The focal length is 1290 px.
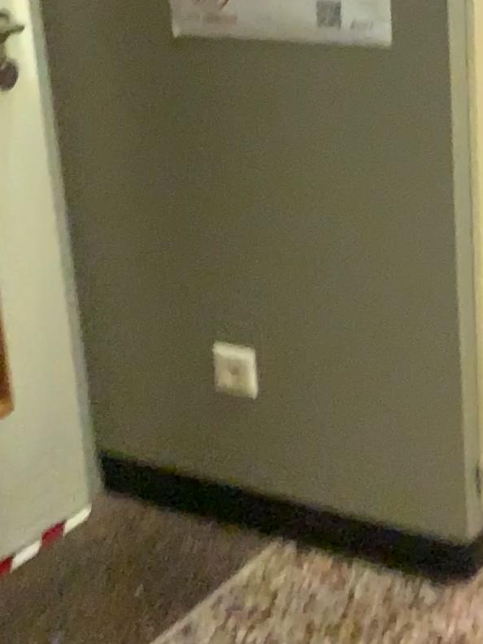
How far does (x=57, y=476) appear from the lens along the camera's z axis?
8.52ft

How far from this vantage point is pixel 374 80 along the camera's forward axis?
1975 millimetres

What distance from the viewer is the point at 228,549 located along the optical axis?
2.49m

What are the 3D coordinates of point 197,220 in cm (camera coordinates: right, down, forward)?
(-8, -18, 229)

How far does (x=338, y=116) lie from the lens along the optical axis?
204 cm

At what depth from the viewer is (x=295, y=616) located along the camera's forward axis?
2.29m

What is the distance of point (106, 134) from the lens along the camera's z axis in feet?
7.65

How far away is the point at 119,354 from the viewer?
2.52 metres

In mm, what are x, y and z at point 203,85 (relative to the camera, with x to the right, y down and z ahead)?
(-64, -397, 2166)

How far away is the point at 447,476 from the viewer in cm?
221

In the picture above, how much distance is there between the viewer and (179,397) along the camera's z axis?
2.47 m
